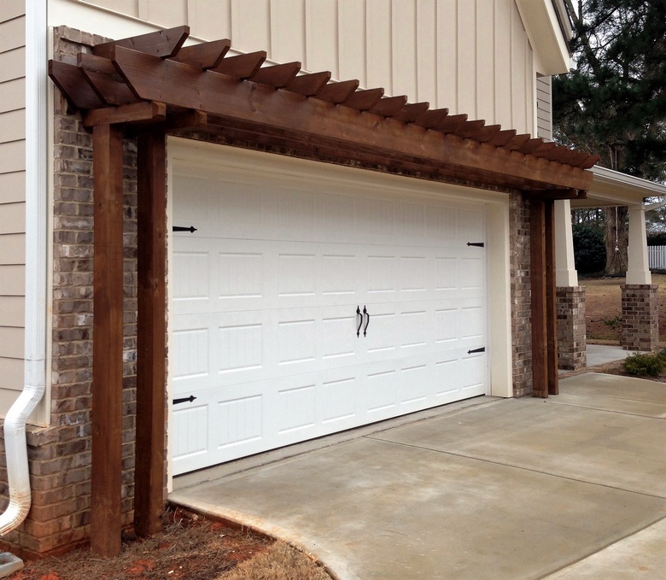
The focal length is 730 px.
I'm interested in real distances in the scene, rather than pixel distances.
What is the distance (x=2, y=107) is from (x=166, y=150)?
1.15 metres

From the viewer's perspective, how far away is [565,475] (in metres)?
5.79

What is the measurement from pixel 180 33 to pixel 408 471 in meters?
3.70

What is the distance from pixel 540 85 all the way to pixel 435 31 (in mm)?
3811

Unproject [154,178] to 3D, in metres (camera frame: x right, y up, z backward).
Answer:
(-1.11, 0.69, -4.58)

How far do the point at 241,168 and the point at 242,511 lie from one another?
268 cm

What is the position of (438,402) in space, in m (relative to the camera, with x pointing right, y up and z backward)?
(1.22, -1.30, -8.45)

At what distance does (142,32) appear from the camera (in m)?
4.91

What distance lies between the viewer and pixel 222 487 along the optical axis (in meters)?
5.39

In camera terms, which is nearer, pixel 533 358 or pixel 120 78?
pixel 120 78

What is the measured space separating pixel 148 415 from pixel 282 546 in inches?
45.2

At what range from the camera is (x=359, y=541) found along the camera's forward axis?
4.39 meters

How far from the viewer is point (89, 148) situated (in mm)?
4477

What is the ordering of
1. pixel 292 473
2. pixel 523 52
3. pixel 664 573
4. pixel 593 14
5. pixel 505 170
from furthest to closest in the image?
pixel 593 14 → pixel 523 52 → pixel 505 170 → pixel 292 473 → pixel 664 573

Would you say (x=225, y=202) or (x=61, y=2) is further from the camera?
(x=225, y=202)

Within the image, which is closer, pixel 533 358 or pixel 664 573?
pixel 664 573

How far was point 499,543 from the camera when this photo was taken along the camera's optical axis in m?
4.39

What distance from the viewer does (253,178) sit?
6.17 meters

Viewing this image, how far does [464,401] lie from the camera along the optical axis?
29.0ft

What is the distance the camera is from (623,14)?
58.2ft

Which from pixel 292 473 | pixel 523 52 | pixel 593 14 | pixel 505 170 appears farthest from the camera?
pixel 593 14

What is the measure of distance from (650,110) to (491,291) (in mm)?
8696

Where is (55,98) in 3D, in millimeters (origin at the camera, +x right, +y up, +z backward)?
(-1640, 1129, -4320)
